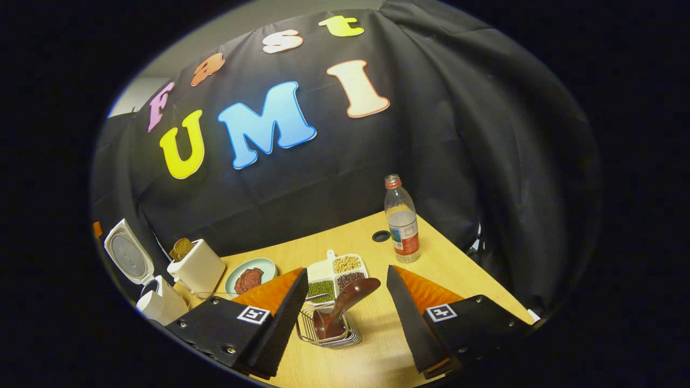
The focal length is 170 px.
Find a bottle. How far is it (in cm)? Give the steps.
Location: (399, 206)
Edge pixels: (387, 221), (416, 214)
Size in the image = √((416 − 387)² + (221 − 214)²) = 30 px
True size ≈ 5.6 cm
Depth = focal length × true size ÷ size in the image = 170 × 5.6 ÷ 30 = 31.7 cm
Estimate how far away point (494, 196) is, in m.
0.438
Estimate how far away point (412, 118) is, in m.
0.542
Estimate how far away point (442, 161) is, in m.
0.555
